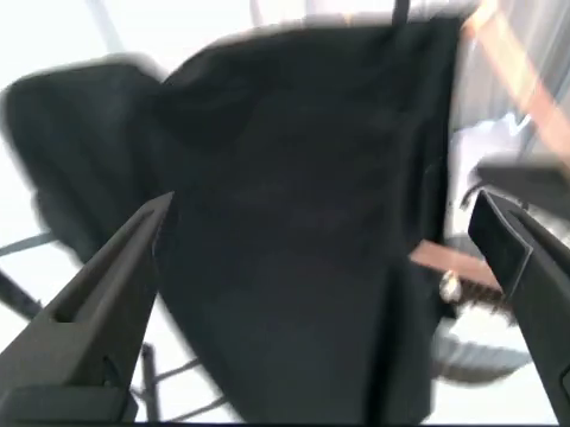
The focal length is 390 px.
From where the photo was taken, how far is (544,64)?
162.7cm

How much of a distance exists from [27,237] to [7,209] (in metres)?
0.163

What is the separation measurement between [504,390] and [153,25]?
4.815 ft

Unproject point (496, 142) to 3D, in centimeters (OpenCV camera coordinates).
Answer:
(97.2, -32.3, 173.5)

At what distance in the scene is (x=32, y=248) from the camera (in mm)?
1599

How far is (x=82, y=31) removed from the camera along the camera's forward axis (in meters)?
1.112

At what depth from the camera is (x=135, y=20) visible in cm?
113.6

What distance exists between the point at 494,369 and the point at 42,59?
151.4 centimetres

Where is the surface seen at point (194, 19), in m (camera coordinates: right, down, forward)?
(-0.274, -0.591, 1.180)

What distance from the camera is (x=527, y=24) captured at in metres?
1.481

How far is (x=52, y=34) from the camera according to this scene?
3.595ft

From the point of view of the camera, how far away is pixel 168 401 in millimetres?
1144

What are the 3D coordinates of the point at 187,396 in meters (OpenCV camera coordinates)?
(-0.288, 0.545, 1.146)

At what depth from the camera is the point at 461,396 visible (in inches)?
41.79

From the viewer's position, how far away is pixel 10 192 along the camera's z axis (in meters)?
1.426
